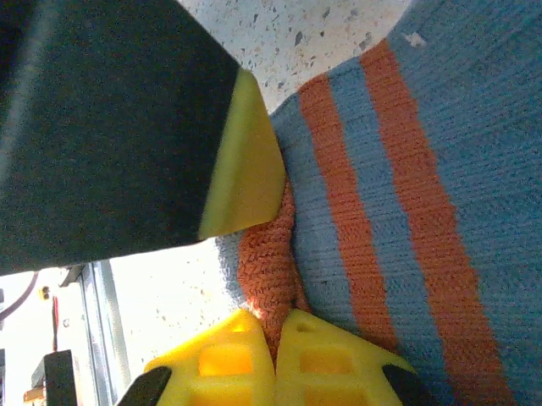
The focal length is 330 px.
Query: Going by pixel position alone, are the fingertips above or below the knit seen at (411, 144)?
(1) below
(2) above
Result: 1
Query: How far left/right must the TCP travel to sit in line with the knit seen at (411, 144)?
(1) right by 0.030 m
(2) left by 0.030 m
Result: 1
